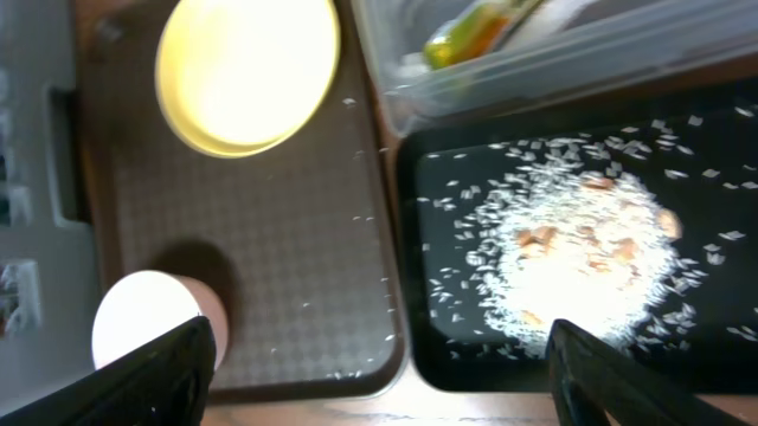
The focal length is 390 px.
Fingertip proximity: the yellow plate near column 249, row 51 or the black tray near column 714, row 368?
the black tray
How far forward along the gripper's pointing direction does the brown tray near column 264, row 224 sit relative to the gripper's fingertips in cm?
roughly 24.3 centimetres
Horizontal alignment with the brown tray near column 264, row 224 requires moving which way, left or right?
left
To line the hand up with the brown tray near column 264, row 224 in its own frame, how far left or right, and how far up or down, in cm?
left by 10.3 centimetres, down by 8.6 centimetres
